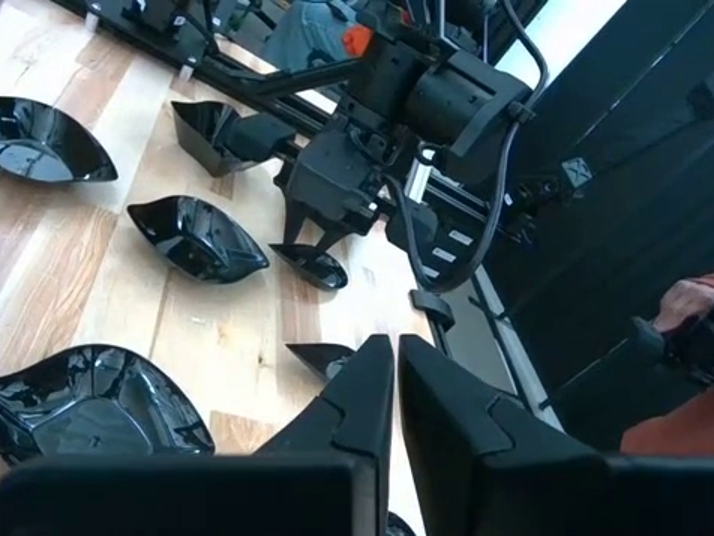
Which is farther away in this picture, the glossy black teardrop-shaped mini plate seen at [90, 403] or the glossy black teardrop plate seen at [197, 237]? The glossy black teardrop plate
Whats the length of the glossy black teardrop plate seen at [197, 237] About 3.6 in
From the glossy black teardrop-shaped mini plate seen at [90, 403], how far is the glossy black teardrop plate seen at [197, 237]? About 6.0 in
